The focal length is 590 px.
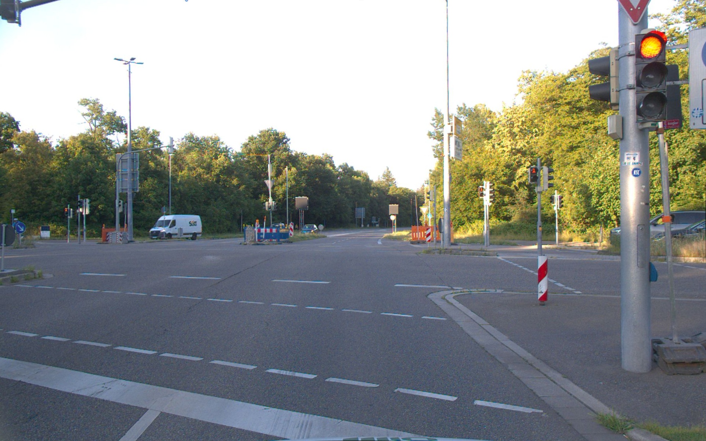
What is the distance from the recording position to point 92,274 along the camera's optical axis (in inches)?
650

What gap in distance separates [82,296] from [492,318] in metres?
7.91

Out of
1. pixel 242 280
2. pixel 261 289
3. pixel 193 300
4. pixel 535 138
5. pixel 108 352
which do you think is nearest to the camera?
pixel 108 352

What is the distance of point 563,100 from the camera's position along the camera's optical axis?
5248 cm

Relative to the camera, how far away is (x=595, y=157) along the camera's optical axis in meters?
43.4

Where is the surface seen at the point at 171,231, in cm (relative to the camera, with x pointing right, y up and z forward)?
(-1896, -140, 6018)

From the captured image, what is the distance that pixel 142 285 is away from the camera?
13407 mm

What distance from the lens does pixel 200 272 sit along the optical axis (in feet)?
54.7

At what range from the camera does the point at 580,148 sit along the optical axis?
5052 centimetres

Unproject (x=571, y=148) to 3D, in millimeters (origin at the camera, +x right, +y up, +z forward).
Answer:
(18886, 5773, 52658)

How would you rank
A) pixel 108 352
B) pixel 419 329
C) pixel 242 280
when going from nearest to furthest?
1. pixel 108 352
2. pixel 419 329
3. pixel 242 280

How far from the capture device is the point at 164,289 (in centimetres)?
1276

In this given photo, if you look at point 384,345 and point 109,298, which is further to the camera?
point 109,298

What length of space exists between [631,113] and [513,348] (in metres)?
2.85

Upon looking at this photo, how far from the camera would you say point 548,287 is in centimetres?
1243

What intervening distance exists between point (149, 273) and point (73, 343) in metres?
9.55

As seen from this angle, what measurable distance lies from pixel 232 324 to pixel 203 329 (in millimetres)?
463

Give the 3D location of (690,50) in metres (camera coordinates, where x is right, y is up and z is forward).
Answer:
(3.11, 1.48, 5.57)

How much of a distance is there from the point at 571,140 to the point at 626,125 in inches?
1881

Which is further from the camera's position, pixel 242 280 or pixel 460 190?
pixel 460 190

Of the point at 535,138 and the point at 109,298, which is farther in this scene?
the point at 535,138

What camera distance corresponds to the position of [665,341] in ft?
20.3

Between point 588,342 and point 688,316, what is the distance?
261 cm
